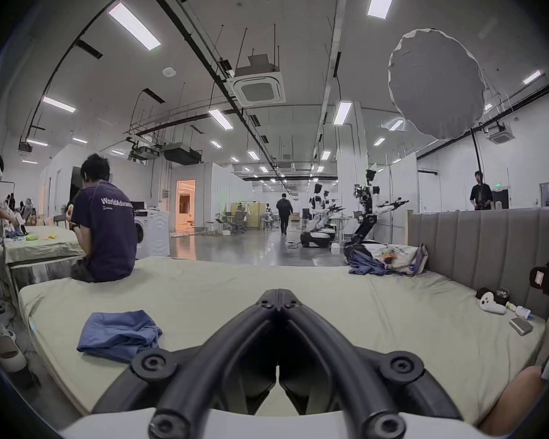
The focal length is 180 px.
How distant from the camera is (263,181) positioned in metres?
7.943

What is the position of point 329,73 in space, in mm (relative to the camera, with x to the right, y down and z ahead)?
(1303, -3517, 3255)

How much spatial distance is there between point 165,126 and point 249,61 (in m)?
3.400

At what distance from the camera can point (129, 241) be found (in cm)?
75.5

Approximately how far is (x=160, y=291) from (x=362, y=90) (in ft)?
23.665

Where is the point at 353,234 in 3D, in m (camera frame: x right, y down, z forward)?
(1.283, 0.256, 2.741)

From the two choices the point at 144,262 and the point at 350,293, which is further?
the point at 144,262

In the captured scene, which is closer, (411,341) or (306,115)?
(411,341)

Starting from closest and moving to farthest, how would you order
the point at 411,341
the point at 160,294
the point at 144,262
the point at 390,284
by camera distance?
the point at 411,341 → the point at 160,294 → the point at 390,284 → the point at 144,262

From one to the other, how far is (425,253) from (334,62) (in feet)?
13.924

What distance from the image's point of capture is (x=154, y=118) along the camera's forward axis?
5.623 meters

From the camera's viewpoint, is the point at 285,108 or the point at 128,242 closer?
the point at 128,242

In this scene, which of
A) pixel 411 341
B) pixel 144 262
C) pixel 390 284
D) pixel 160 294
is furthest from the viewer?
pixel 144 262

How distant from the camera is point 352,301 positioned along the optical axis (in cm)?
62.0

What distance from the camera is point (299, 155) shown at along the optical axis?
8015 millimetres

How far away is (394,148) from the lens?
253.93 inches

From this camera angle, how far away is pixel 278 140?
7.894 m

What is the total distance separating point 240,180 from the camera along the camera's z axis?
780.9 centimetres

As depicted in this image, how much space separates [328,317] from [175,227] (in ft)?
24.890

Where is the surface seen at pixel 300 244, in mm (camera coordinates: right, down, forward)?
(683, 655, 4720)

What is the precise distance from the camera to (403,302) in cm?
53.2

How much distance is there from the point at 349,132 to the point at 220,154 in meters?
5.665

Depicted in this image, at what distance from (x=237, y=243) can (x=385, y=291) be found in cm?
463.5
